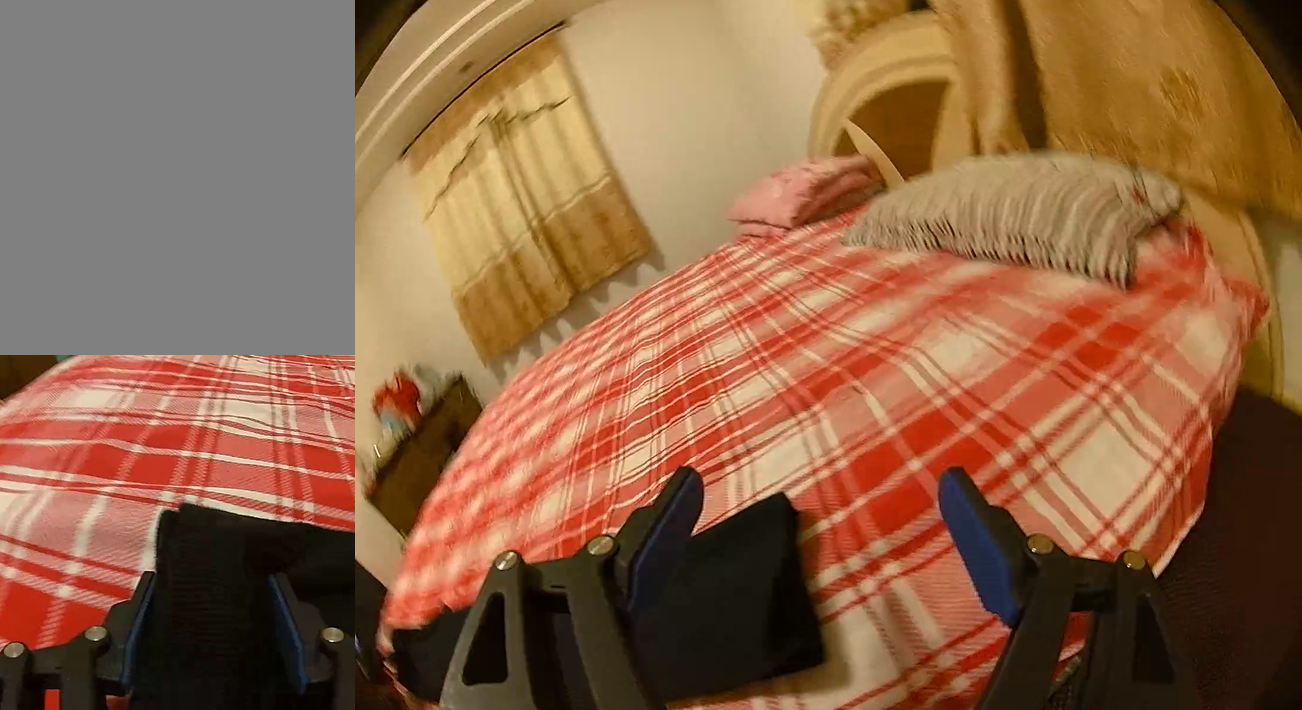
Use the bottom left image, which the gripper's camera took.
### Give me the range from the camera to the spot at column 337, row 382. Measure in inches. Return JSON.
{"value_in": 11.6}

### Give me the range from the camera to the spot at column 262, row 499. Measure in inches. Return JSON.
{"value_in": 6.8}

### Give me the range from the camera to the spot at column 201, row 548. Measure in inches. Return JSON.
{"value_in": 5.1}

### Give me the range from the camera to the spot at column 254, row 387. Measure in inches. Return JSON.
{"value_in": 11.1}

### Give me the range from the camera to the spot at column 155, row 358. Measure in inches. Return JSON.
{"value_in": 13.5}

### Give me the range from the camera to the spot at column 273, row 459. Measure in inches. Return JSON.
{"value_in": 7.8}

